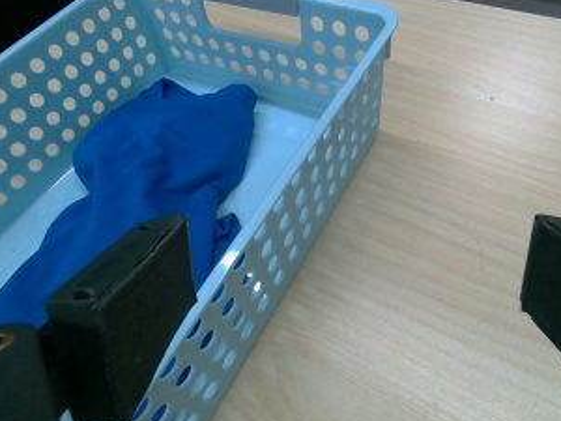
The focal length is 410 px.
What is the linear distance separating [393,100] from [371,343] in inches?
6.95

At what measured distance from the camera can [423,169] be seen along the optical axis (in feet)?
0.826

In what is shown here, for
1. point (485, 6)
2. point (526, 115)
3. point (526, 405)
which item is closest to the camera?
point (526, 405)

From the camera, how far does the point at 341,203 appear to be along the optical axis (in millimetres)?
249

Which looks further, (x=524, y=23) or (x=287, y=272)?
(x=524, y=23)

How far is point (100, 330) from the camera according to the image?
0.064 meters

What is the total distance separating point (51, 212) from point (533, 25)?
389 mm

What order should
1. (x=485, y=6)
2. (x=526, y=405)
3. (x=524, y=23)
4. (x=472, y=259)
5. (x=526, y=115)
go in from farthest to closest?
(x=485, y=6)
(x=524, y=23)
(x=526, y=115)
(x=472, y=259)
(x=526, y=405)

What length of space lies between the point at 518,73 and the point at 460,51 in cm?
4.8

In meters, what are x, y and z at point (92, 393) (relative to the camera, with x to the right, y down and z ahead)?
(-0.029, 0.029, 0.067)

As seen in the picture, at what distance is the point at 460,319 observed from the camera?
198 millimetres

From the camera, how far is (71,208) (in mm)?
267

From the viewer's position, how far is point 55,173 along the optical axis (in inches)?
11.78

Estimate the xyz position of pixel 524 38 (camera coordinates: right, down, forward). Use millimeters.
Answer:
(193, -136, 302)

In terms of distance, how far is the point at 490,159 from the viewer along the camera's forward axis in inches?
9.68

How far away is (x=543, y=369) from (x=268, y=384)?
0.130 metres

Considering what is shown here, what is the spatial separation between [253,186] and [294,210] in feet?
0.273

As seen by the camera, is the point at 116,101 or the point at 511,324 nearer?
the point at 511,324

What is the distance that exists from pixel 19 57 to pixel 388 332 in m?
0.267

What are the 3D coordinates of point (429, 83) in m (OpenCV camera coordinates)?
(0.111, -0.095, 0.293)

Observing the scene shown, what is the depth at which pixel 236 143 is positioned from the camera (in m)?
0.271

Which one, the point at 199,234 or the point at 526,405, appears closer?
the point at 526,405

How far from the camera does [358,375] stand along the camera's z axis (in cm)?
19.4
